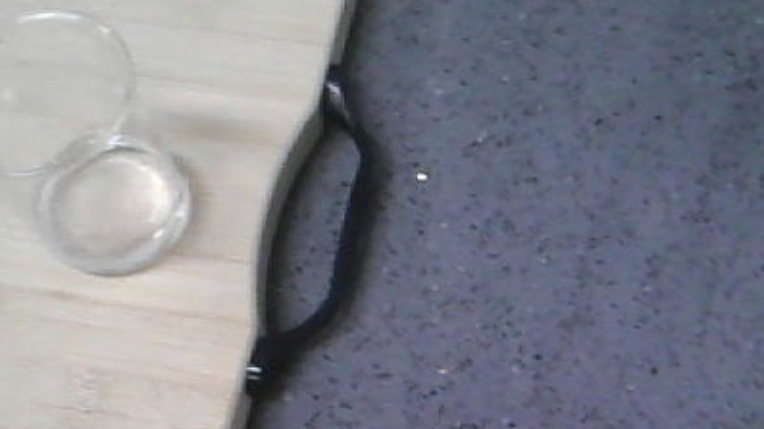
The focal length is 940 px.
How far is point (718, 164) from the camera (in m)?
0.306
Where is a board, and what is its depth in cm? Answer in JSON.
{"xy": [16, 404], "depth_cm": 26.6}
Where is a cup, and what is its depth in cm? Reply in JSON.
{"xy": [64, 176], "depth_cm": 24.1}
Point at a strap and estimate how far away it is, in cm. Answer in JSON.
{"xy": [278, 347], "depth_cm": 27.4}
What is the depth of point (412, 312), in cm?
29.1
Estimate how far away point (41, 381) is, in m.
0.268
